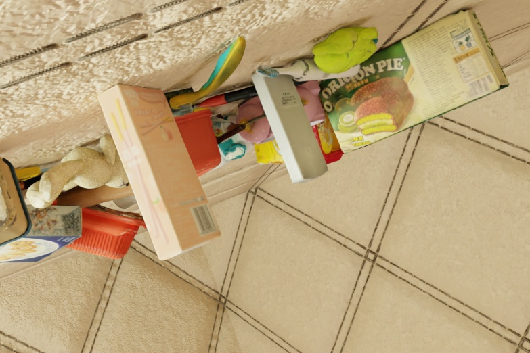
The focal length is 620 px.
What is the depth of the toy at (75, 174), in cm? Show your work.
Edges: (24, 196), (121, 161)
Real size across the line of sight ≈ 11.9 cm
Size in pixels = √((121 - 24)² + (196 - 161)²) = 103 px
Distance from the camera = focal length × real size / size in pixels = 620 × 11.9 / 103 = 71.6 cm
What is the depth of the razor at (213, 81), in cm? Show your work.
Edges: (169, 106), (245, 48)
Real size across the line of sight ≈ 9.1 cm
Size in pixels = √((245 - 169)² + (106 - 48)²) = 96 px
Distance from the camera = focal length × real size / size in pixels = 620 × 9.1 / 96 = 58.8 cm
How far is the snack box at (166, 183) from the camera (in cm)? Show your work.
Edges: (124, 84), (189, 249)
Real size across the line of sight ≈ 16.3 cm
Size in pixels = √((189 - 124)² + (249 - 84)²) = 177 px
Distance from the camera = focal length × real size / size in pixels = 620 × 16.3 / 177 = 57.1 cm
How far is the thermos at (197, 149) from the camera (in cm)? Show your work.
Edges: (113, 201), (244, 142)
Real size across the line of sight ≈ 20.9 cm
Size in pixels = √((244 - 113)² + (201 - 142)²) = 144 px
Distance from the camera = focal length × real size / size in pixels = 620 × 20.9 / 144 = 90.0 cm
